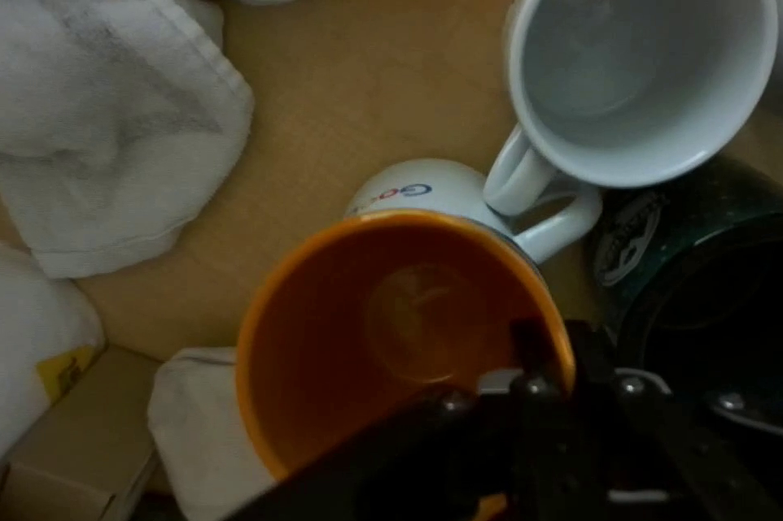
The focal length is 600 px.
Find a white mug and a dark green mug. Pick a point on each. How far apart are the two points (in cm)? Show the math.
White mug: pixel (639, 74), depth ≈ 24.6 cm
Dark green mug: pixel (758, 291), depth ≈ 28.3 cm
Difference in the image plane ≈ 11.3 cm
Depth difference = 28.3 - 24.6 = 3.7 cm
Distance = √(difference in the image plane² + depth difference²) = √(11.3² + 3.7²) = 11.9 cm
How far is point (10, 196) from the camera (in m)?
0.27
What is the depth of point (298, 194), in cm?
28.0
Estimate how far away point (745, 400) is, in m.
0.12
